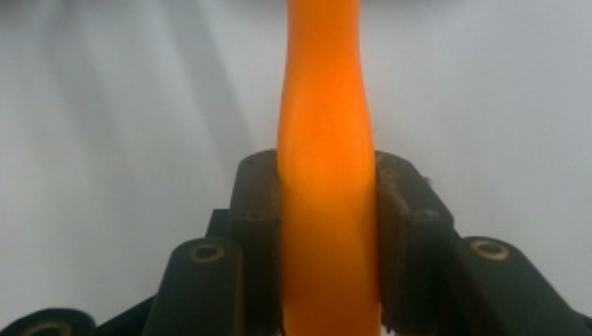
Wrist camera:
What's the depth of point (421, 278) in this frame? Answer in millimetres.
76 millimetres.
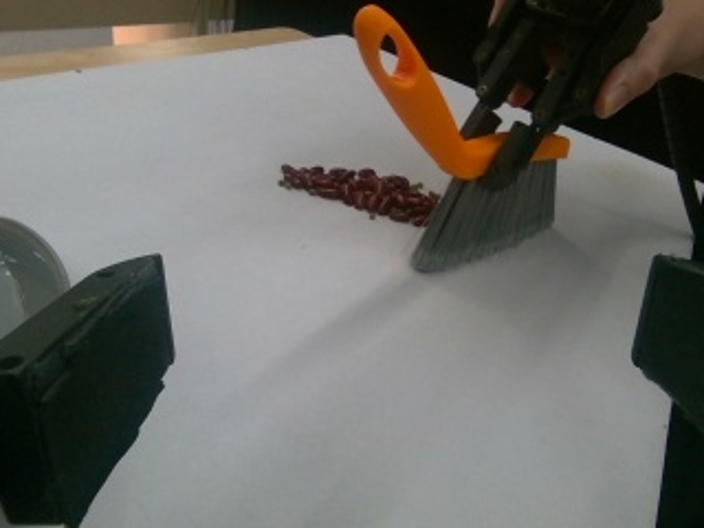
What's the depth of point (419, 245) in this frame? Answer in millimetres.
295 millimetres.
